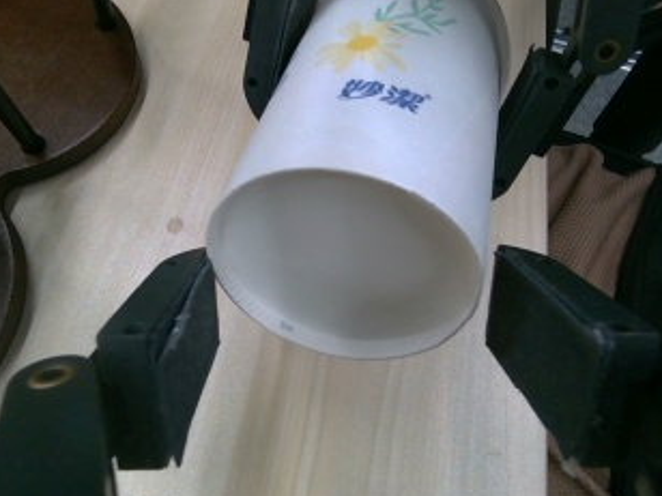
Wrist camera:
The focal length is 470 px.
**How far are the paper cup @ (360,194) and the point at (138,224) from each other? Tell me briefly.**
Best guess: 12.3 centimeters.

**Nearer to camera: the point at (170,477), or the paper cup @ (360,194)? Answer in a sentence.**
The paper cup @ (360,194) is closer.

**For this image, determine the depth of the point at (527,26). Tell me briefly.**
Somewhere near 25.3 centimeters.

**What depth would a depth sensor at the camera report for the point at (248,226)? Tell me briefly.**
Roughly 8.6 centimeters.

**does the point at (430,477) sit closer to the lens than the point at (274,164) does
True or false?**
False

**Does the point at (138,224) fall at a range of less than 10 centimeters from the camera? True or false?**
False

